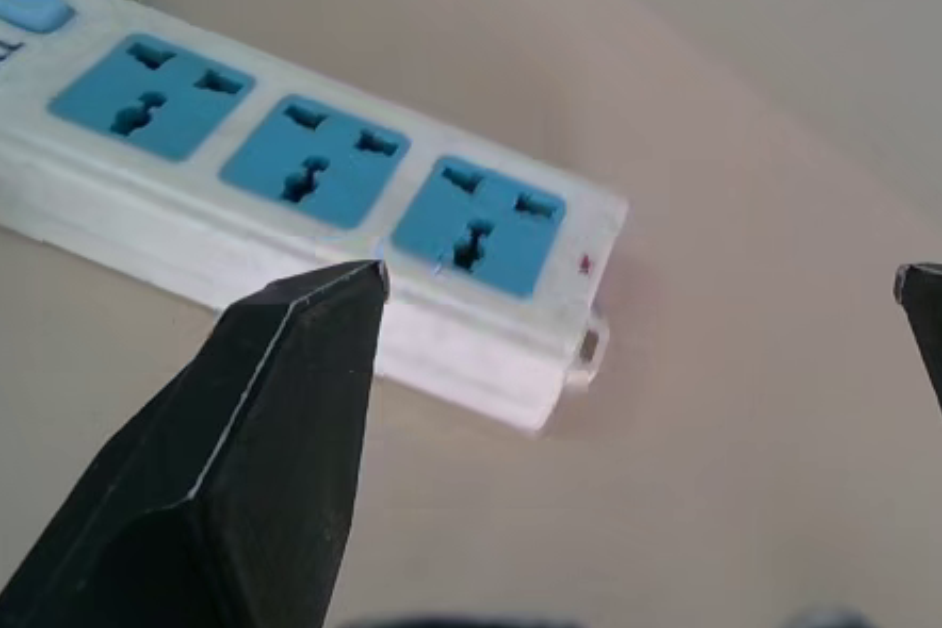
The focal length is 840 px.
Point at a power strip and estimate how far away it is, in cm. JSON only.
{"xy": [107, 128], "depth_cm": 19.6}
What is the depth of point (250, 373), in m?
0.067
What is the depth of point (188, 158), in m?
0.197
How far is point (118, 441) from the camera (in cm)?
6.2
